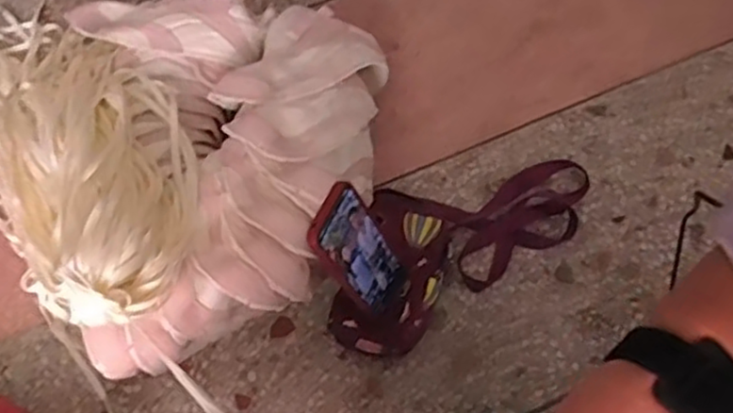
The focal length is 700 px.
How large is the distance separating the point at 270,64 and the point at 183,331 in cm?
29.8

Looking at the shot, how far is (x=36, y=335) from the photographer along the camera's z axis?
813mm

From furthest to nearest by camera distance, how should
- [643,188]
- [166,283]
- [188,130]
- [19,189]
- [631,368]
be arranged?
[643,188] > [188,130] > [19,189] > [166,283] > [631,368]

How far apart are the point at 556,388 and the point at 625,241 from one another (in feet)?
0.672

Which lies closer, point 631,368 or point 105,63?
point 631,368

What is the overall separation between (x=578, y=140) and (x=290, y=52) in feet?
1.285

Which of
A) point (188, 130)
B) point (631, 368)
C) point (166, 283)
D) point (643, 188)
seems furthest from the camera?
point (643, 188)

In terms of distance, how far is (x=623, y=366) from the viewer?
300 mm

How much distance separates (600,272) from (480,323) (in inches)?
6.32

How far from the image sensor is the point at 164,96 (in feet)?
2.534

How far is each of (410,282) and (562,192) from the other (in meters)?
0.236

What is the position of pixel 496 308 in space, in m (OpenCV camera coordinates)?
(0.154, 0.121, 0.821)

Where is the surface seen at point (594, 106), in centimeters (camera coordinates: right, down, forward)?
(30.7, -13.5, 93.3)

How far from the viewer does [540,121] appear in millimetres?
922

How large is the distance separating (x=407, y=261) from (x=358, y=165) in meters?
0.125

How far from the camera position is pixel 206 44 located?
797 millimetres

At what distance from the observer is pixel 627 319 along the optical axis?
812mm

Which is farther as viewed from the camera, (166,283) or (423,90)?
(423,90)

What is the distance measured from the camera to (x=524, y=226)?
84.6 cm

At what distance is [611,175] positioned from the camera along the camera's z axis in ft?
2.901

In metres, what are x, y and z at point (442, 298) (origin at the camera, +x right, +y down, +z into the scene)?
(0.089, 0.108, 0.816)

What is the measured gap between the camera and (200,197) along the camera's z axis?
2.355 feet
